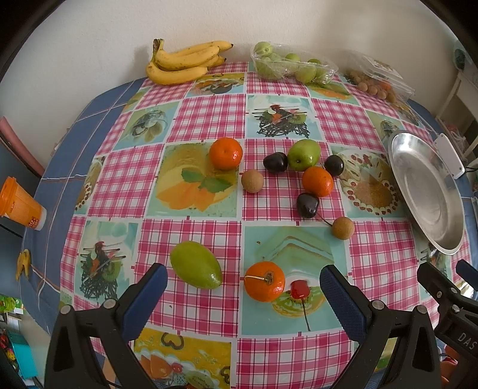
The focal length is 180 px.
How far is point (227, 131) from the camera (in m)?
0.261
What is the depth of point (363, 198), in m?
0.207
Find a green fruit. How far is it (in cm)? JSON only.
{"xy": [304, 155], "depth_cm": 19.5}
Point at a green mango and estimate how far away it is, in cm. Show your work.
Position in the image: (196, 265)
Endpoints: (173, 248), (221, 284)
Apparent span = √((221 - 173)² + (284 - 248)²) = 60 px
Real span ≈ 5.5 cm
Distance = focal length × real span / apparent span = 180 × 5.5 / 60 = 16.5 cm
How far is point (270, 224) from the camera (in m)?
0.199
